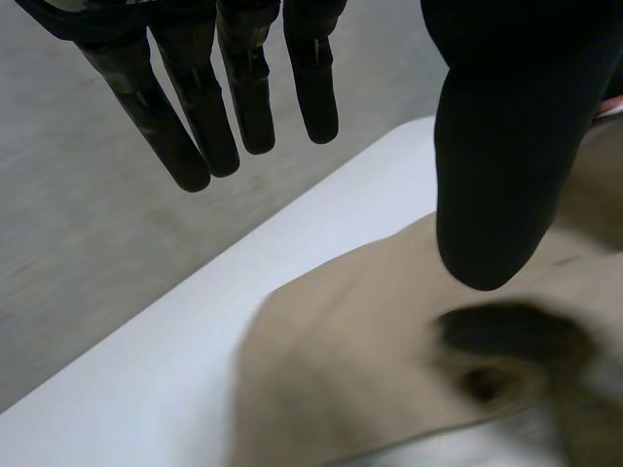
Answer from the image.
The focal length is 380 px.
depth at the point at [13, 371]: 48 centimeters.
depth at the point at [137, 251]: 59 centimeters.
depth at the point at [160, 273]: 61 centimeters.
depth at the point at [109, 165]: 56 centimeters.
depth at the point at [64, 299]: 52 centimeters.
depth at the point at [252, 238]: 66 centimeters.
